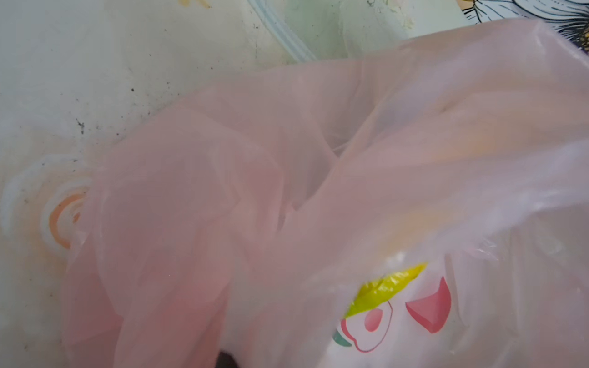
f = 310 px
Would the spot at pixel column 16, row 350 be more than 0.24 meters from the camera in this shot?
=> nope
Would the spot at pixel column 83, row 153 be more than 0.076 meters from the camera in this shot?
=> yep
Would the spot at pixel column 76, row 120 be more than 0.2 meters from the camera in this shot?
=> nope
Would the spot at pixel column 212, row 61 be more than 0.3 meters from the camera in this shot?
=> nope
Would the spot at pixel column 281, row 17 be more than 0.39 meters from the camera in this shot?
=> nope
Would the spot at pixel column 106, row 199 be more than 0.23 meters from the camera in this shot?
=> nope
